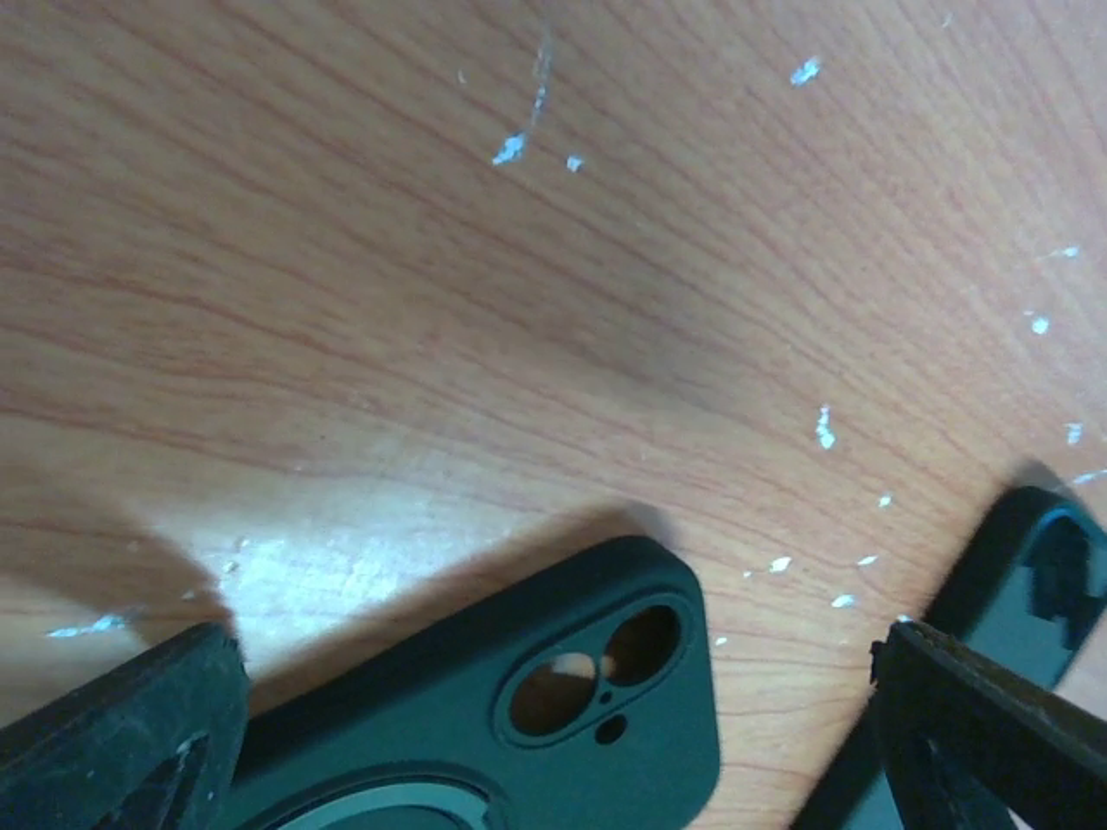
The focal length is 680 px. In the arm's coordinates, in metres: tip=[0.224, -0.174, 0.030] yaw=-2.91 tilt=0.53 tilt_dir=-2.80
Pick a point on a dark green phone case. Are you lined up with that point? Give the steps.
Dark green phone case: at (519, 709)
Going straight down, the gripper lands at: (509, 606)
Offset right in the image ≈ 0.001 m
Offset up in the image ≈ -0.020 m
Image right, in the arm's axes = (cos(yaw), sin(yaw)) = (cos(-2.91), sin(-2.91)) = (-0.973, -0.230)
Image up, in the arm's axes = (-sin(yaw), cos(yaw)) = (0.230, -0.973)
Move = offset right × image right + offset up × image up = 0.001 × (-0.973, -0.230) + (-0.020) × (0.230, -0.973) = (-0.006, 0.019) m
New position = tip + move = (0.224, -0.174) + (-0.006, 0.019) = (0.218, -0.155) m
Length of the move = √((-0.006)² + 0.019²) = 0.01992 m
Lined up (within 0.02 m)? 0.01992 < 0.02, so yes
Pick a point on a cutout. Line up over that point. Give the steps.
Cutout: at (1038, 580)
Going straight down, the gripper lands at: (509, 606)
Offset right in the image ≈ 0.157 m
Offset up in the image ≈ -0.043 m (measured in the arm's xy plane; from this camera angle, the point appears above the landing spot)
Image right, in the arm's axes = (cos(yaw), sin(yaw)) = (cos(-2.91), sin(-2.91)) = (-0.973, -0.230)
Image up, in the arm's axes = (-sin(yaw), cos(yaw)) = (0.230, -0.973)
Move = offset right × image right + offset up × image up = 0.157 × (-0.973, -0.230) + (-0.043) × (0.230, -0.973) = (-0.163, 0.006) m
New position = tip + move = (0.224, -0.174) + (-0.163, 0.006) = (0.061, -0.168) m
Length of the move = √((-0.163)² + 0.006²) = 0.163 m
Lined up before the move (within 0.02 m)? 0.163 ≥ 0.02, so no
